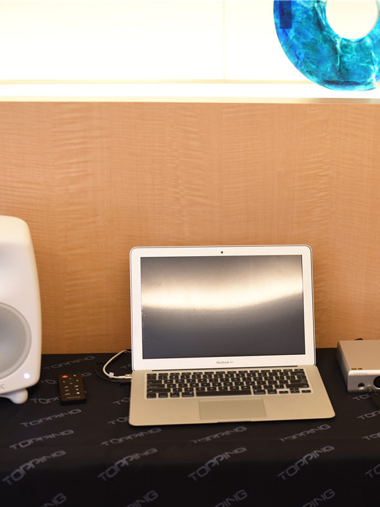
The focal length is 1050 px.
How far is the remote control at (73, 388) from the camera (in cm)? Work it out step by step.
Edge pixels: (72, 373), (72, 404)
True size across the line of sight ≈ 5.2 cm
Apparent size = 404 − 373 = 31 px
Depth = focal length × true size / apparent size = 1050 × 5.2 / 31 = 176.1 cm
